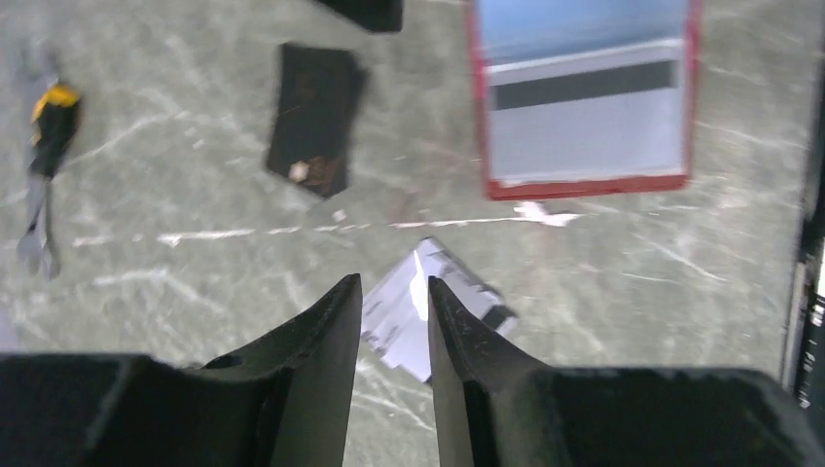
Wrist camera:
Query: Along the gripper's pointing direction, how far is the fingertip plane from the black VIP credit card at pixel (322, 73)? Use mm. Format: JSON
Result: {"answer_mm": 160}
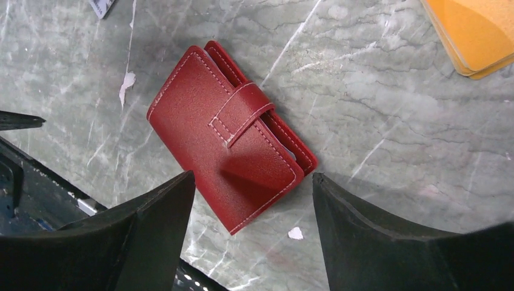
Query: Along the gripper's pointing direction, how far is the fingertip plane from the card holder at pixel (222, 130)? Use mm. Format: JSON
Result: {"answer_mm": 24}
